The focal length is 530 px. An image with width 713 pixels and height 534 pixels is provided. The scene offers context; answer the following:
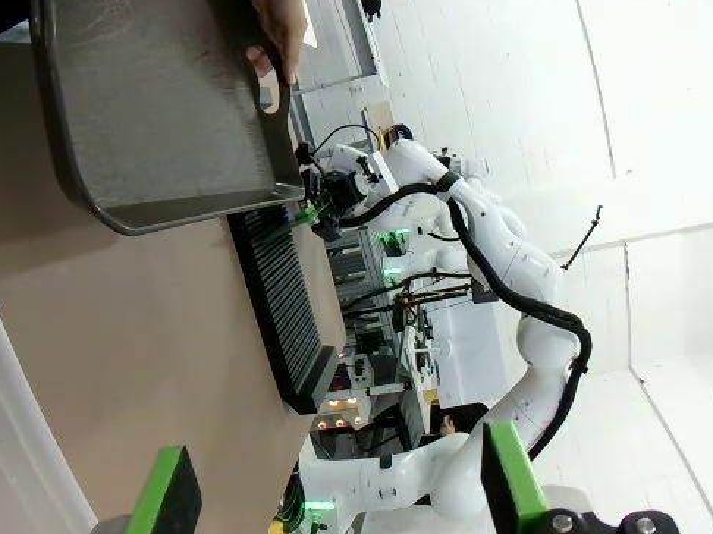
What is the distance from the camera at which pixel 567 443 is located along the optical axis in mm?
3792

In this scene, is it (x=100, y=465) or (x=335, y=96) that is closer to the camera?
(x=100, y=465)

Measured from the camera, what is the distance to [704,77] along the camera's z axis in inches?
143.08

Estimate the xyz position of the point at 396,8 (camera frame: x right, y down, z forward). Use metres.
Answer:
(0.339, -2.041, 3.864)

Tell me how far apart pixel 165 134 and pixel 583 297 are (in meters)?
4.525

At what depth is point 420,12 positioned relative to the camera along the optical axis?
385.3 centimetres

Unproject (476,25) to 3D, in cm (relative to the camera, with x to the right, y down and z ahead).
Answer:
(95.4, -189.5, 383.1)

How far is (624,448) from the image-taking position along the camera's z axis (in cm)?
354.9

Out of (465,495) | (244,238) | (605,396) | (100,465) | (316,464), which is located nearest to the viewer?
(100,465)

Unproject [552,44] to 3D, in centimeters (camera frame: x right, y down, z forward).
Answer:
(156.5, -176.6, 379.3)

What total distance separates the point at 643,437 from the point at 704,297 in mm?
1550

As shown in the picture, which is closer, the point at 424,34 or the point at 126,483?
the point at 126,483

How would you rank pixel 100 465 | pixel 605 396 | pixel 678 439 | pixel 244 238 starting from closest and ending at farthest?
pixel 100 465 < pixel 244 238 < pixel 678 439 < pixel 605 396

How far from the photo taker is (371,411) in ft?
9.802

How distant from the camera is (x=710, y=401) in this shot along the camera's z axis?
369.2 centimetres

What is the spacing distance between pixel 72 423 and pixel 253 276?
1.262 ft

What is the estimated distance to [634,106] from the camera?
383.0 centimetres

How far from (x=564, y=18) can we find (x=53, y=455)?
14.597 ft

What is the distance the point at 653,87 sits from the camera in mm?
3752

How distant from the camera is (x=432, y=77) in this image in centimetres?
400.2

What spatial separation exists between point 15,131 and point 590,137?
14.217 feet

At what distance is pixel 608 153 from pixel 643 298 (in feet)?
4.357

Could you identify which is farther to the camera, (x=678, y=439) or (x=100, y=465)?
(x=678, y=439)
